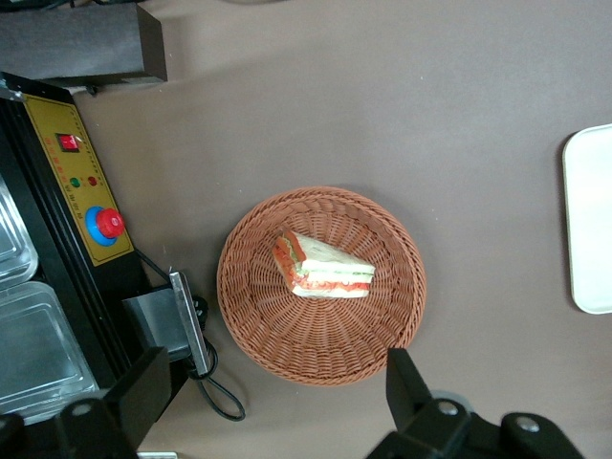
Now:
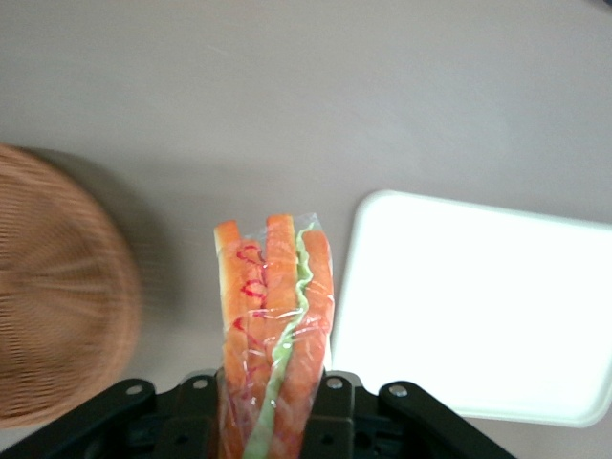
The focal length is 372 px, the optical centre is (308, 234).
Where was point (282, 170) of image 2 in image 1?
[485, 141]
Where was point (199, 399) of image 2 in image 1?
on the gripper
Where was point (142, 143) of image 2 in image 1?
[380, 158]
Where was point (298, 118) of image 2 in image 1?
[486, 98]
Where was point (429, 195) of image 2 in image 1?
out of view
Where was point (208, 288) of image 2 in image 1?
[453, 248]
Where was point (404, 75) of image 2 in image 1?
[562, 33]
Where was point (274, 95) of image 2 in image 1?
[464, 89]
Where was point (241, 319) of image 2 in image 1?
out of view
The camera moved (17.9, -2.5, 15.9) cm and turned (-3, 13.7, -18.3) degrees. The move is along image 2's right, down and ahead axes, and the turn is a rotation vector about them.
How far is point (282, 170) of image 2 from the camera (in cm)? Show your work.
In image 1: (485, 141)
Lens distortion: small
Without the rotation = (485, 141) rotated by (3, -13.7, 18.3) degrees = (409, 172)
Shift in x = 409 - 282 = 127 px
Pixels from centre = 409 - 308 = 101 px
Depth = (focal length · move right - pixels from centre · move ahead) / shift = (372 · 17.9 - 101 · 15.9) / 127 = (6658.8 - 1605.9) / 127 = 5052.9 / 127 = 39.8 cm
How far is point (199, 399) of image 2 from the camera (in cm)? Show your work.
In image 1: it moves with the camera, so can't triangulate
Estimated depth ≈ 10.9 cm
